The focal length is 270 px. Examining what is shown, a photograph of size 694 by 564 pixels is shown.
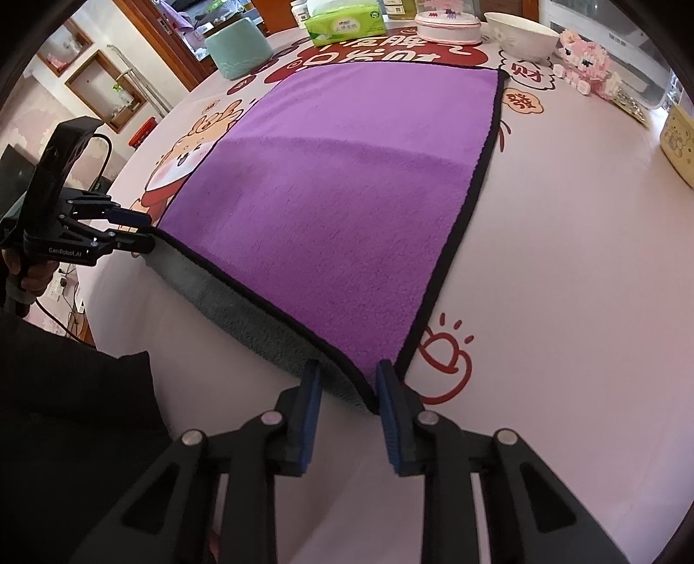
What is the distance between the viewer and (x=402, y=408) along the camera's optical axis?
83 mm

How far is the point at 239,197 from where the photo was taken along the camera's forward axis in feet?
0.662

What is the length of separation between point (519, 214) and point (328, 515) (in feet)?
0.712

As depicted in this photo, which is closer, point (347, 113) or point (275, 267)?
point (275, 267)

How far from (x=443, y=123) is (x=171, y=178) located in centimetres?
33.3

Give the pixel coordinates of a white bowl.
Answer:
(520, 34)

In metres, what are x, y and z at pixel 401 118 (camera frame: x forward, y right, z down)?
(0.183, 0.045, -0.151)

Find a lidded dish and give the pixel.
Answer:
(449,26)

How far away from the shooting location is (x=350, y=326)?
0.142 metres

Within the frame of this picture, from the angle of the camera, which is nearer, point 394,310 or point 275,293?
point 394,310

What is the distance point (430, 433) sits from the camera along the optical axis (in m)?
0.069

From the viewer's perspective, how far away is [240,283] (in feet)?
0.518

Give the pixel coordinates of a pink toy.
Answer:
[585,60]

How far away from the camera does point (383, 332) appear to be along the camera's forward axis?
0.448ft

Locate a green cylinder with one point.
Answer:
(237, 47)

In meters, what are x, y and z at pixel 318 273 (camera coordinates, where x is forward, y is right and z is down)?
(0.158, -0.018, -0.015)

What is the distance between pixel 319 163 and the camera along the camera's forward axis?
18.8cm

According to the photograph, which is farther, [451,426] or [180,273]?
[180,273]

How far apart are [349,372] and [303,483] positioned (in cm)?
7.9

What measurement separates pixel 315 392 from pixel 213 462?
4.7 centimetres

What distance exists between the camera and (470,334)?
127 mm

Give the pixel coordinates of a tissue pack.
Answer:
(344, 21)
